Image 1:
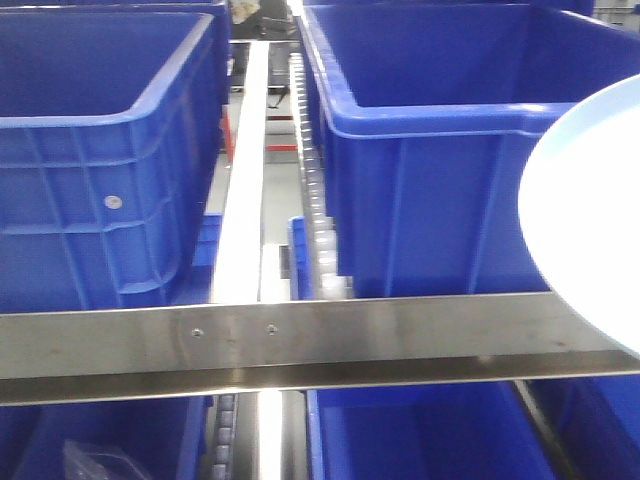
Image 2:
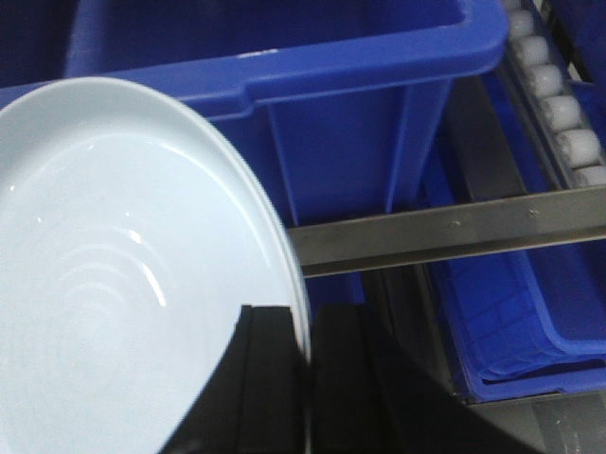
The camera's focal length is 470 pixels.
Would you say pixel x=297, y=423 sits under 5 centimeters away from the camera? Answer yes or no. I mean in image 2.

no

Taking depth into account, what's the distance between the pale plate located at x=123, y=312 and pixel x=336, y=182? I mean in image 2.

approx 16.9 centimeters

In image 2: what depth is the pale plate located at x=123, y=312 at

15.4 centimeters or so.

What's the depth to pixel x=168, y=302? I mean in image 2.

14.9 centimeters, roughly.

